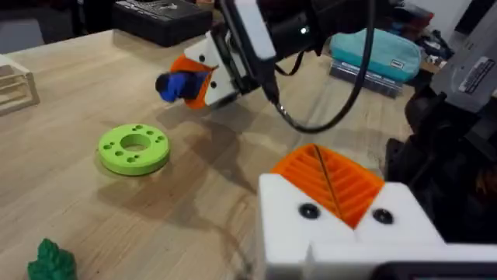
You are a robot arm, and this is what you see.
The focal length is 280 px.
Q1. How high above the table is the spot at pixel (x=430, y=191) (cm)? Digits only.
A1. 4.6

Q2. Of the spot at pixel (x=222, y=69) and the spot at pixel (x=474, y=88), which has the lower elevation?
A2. spot at pixel (x=222, y=69)

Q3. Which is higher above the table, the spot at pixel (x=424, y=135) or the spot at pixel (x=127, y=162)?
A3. spot at pixel (x=424, y=135)

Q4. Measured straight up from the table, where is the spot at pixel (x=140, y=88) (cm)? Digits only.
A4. 0.0

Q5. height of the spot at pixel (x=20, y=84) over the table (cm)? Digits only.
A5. 3.3

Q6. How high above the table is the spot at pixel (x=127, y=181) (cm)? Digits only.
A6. 0.0

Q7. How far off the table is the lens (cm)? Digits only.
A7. 27.8

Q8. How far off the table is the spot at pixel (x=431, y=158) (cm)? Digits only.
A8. 8.5

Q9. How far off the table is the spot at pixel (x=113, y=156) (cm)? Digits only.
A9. 2.0

